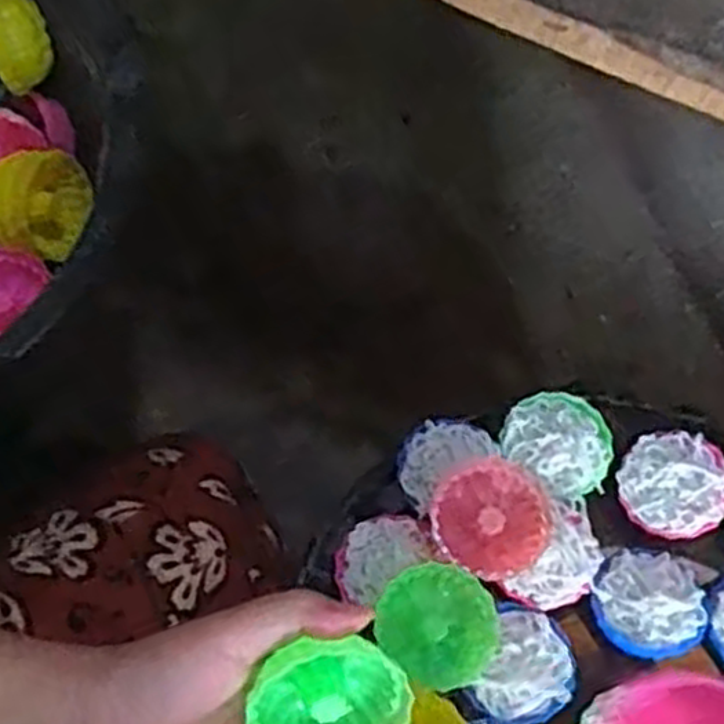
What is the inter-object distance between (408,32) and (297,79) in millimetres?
121

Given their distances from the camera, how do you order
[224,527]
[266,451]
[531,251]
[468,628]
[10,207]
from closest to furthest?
[468,628] < [10,207] < [224,527] < [266,451] < [531,251]

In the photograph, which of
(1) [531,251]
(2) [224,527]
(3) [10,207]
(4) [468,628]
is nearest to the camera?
(4) [468,628]

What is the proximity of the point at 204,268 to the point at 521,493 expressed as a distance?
47.1 cm

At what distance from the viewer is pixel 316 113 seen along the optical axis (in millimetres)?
1045

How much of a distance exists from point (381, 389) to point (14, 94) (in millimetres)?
393

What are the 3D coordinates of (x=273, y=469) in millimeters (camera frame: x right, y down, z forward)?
(-76, 94, 859)

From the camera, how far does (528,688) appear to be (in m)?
0.494

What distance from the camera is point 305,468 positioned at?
2.821ft

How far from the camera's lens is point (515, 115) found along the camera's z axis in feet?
3.339

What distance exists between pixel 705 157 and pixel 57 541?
72.6 centimetres

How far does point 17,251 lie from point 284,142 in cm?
52.4

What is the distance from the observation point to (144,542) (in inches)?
23.71

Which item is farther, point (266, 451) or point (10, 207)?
point (266, 451)

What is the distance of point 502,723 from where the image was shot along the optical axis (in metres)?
0.496

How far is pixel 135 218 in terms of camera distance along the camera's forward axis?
3.522ft

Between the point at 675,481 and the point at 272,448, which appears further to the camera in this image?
the point at 272,448

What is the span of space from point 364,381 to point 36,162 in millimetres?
385

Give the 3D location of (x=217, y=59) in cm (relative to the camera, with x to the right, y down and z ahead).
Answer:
(-14.5, -30.0, 102.1)

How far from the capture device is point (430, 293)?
0.885 m

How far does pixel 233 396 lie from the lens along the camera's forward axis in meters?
0.875

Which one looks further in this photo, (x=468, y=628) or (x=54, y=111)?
(x=54, y=111)

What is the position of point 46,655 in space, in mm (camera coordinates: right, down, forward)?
(-115, 107, 356)
